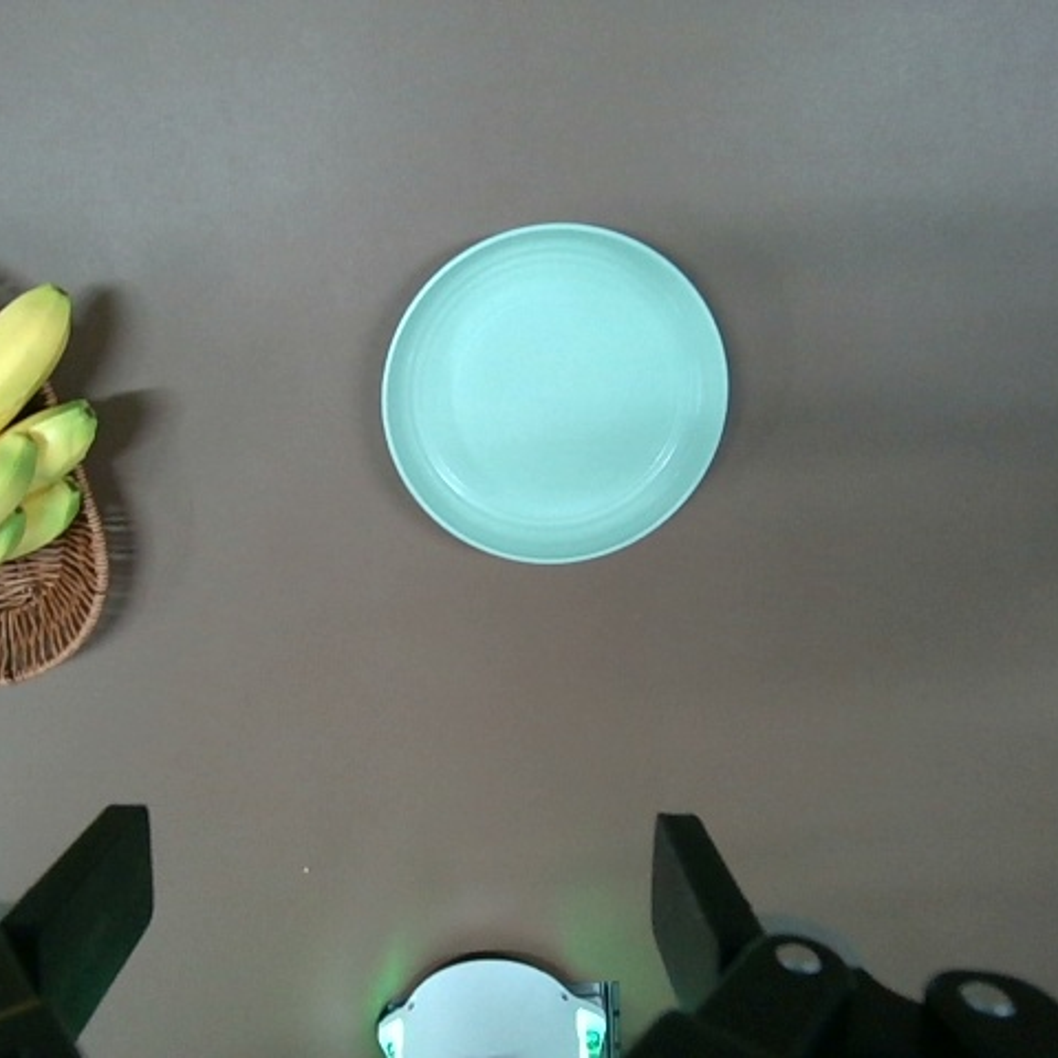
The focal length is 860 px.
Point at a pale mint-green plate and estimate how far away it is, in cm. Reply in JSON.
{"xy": [554, 386], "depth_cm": 51.3}
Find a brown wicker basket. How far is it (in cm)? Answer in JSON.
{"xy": [16, 622], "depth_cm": 57.1}
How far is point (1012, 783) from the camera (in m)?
0.619
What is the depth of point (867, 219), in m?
0.479
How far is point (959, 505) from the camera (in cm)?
54.1
